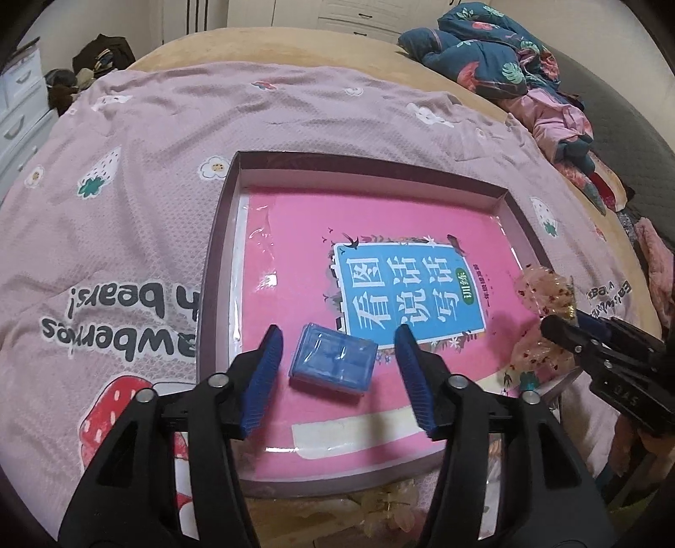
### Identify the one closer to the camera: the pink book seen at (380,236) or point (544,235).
pink book seen at (380,236)

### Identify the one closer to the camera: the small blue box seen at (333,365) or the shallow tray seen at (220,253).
small blue box

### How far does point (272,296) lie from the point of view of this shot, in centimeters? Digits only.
16.9

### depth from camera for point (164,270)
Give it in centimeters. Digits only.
14.7

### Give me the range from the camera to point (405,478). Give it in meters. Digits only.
0.097

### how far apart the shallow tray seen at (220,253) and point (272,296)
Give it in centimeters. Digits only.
4.5

